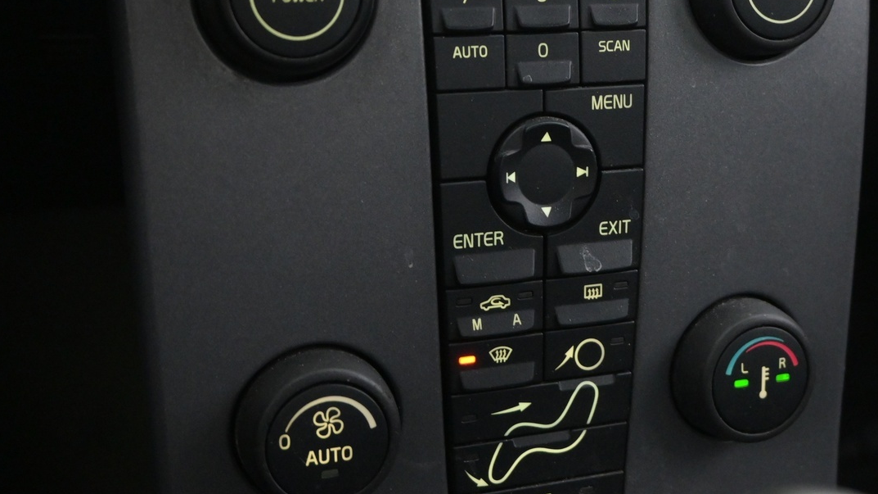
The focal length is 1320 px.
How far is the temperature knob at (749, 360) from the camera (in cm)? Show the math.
Opposite edges: (742, 296), (742, 441)
Physical span ≈ 4.2 cm
Span in the image = 441 - 296 = 145 px
Distance = focal length · physical span / span in the image = 1320 · 4.2 / 145 = 38.2 cm
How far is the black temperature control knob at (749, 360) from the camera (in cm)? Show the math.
Opposite edges: (740, 297), (740, 440)
Physical span ≈ 4.2 cm
Span in the image = 440 - 297 = 143 px
Distance = focal length · physical span / span in the image = 1320 · 4.2 / 143 = 38.8 cm
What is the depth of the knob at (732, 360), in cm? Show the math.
Opposite edges: (740, 297), (740, 440)
Physical span ≈ 4.2 cm
Span in the image = 440 - 297 = 143 px
Distance = focal length · physical span / span in the image = 1320 · 4.2 / 143 = 38.8 cm
